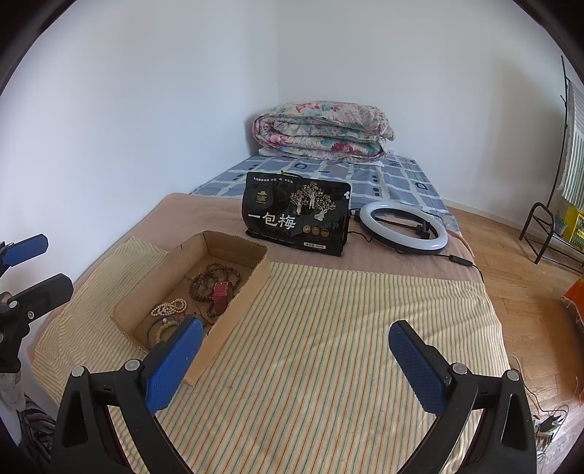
Operator: Looking at this photo, what's the depth of the surface at [158, 317]?
Robot: 0.328 m
Operator: The surface at [342, 227] or the surface at [411, 82]: which one is farther away from the camera?
Robot: The surface at [411, 82]
Operator: I'd like the distance from the camera to the surface at [332, 94].
Robot: 1.282 m
Operator: Say the depth of the surface at [185, 167].
Robot: 0.769 m
